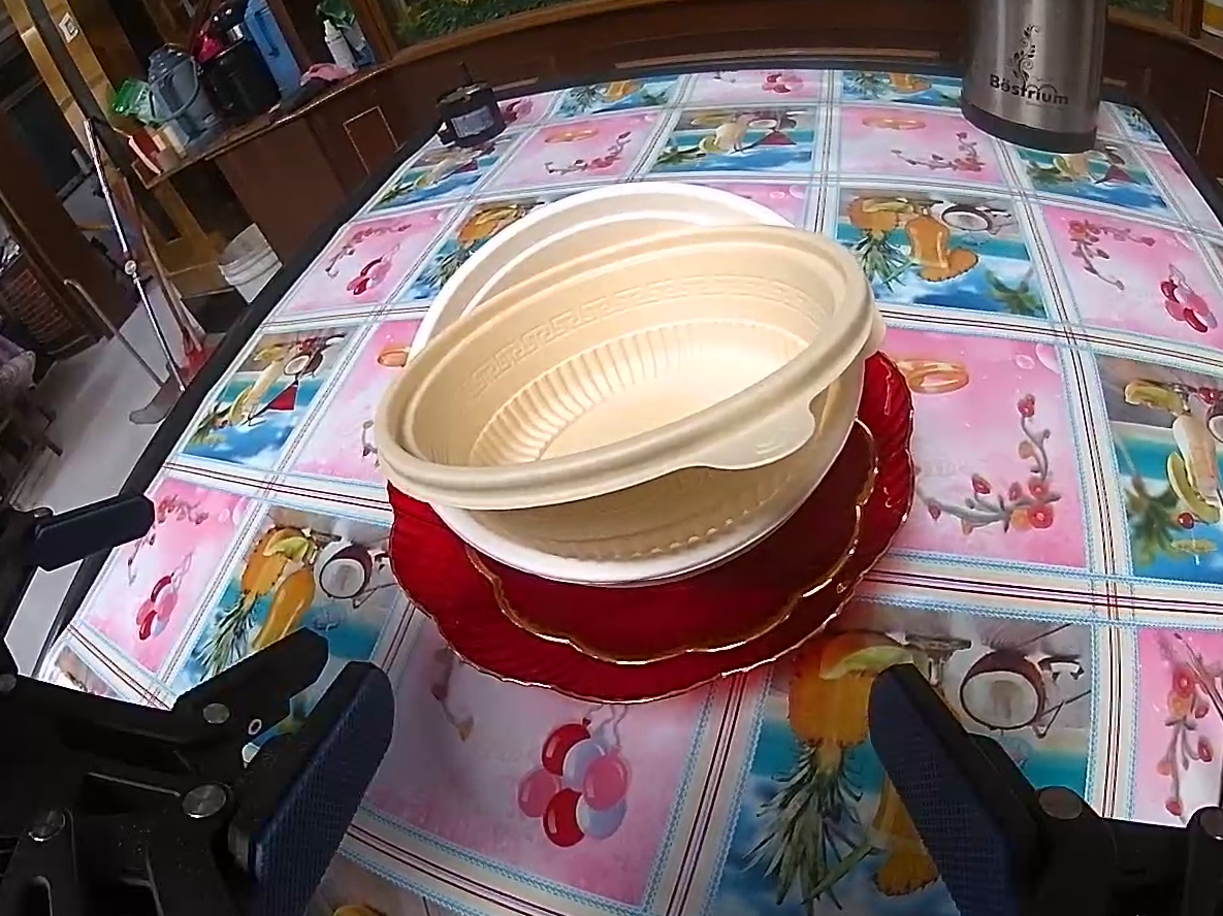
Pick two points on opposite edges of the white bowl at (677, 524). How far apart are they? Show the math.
Real size ≈ 10.2 cm
Edge pixels: (498, 561), (842, 445)
Apparent size = sqrt((842 - 498)^2 + (561 - 445)^2) = 363 px
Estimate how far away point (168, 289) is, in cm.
188.7
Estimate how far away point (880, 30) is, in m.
0.924
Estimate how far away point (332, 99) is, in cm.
120.7
